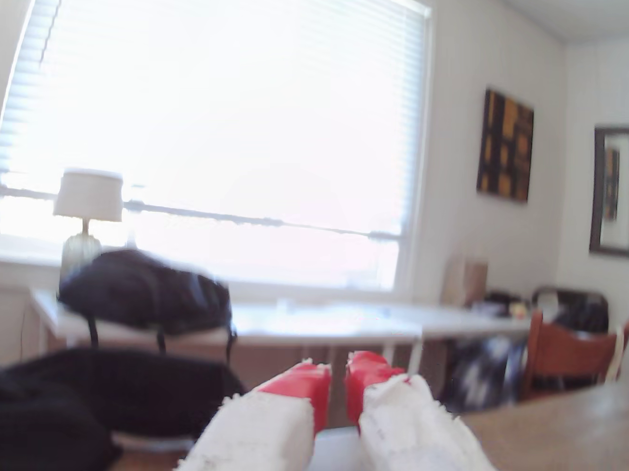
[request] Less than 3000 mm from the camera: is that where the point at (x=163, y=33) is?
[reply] yes
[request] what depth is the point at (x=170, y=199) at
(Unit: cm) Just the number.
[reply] 161.0
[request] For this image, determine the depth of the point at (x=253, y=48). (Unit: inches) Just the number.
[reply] 68.2
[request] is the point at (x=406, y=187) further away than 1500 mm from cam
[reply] yes
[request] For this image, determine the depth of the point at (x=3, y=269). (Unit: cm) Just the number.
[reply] 134.6
